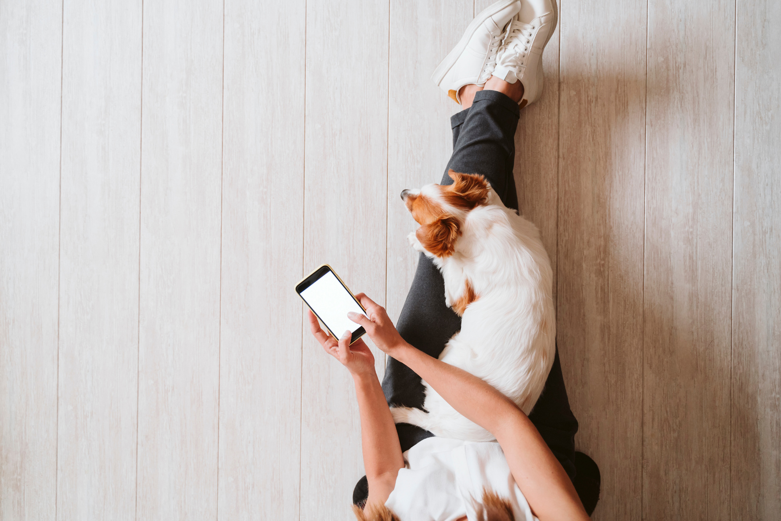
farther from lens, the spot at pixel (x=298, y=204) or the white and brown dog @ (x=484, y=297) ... the spot at pixel (x=298, y=204)
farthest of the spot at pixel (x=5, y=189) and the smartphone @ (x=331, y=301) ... the spot at pixel (x=5, y=189)
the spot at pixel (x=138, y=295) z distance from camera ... 100.0 centimeters
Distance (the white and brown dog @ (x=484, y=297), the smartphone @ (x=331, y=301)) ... 27.2 centimeters
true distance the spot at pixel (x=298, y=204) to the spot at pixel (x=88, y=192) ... 46.9 centimeters
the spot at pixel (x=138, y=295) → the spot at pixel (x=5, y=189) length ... 37.8 centimeters
